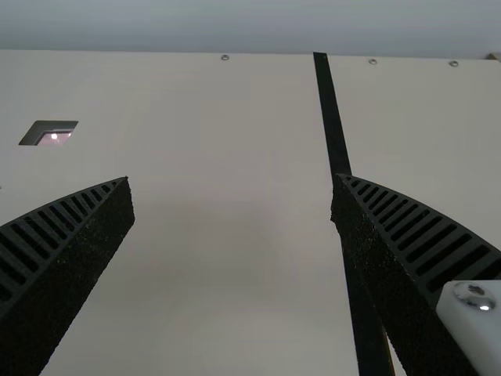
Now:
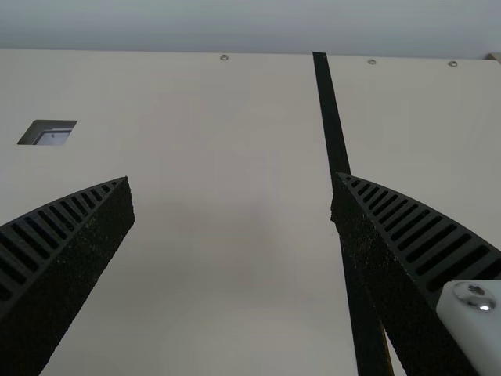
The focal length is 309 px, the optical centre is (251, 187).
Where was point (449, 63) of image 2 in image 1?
[450, 63]
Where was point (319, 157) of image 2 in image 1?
[320, 157]
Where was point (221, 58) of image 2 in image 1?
[222, 58]
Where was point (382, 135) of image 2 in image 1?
[383, 135]
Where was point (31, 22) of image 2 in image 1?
[32, 23]
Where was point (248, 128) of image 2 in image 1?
[248, 129]
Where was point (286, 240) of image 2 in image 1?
[287, 240]
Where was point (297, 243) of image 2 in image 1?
[298, 243]
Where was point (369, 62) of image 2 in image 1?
[369, 62]
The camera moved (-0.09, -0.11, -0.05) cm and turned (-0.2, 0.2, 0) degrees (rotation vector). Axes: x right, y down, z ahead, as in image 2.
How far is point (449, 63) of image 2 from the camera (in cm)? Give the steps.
Match in image 1: (450, 63)
Lens distortion: small
Without the rotation = (450, 63) rotated by (0.2, -0.2, 0) degrees = (449, 62)
Shift in y = 62 - 63 = -1 px, too small to triangulate
Depth: about 53.0 cm
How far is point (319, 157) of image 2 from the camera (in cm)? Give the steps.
Match in image 1: (320, 157)
Lens distortion: small
Without the rotation = (320, 157) rotated by (0.2, -0.2, 0) degrees = (319, 156)
Shift in y = 156 - 157 = -1 px, too small to triangulate
Depth: about 38.7 cm
